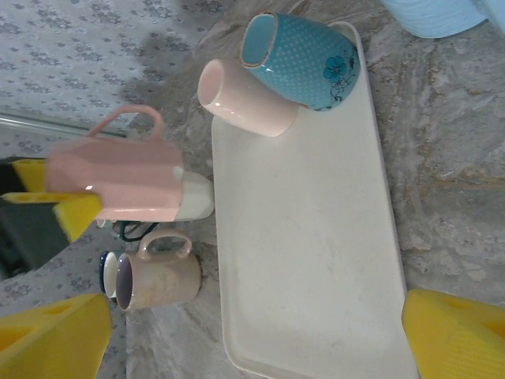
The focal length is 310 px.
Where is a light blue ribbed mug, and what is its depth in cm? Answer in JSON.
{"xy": [301, 57], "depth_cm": 27.3}
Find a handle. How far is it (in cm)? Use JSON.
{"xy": [144, 254], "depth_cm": 46.7}
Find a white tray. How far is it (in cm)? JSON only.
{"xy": [311, 274], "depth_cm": 34.0}
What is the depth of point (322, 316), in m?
0.324
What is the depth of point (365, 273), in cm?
29.0
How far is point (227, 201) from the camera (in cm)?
47.0
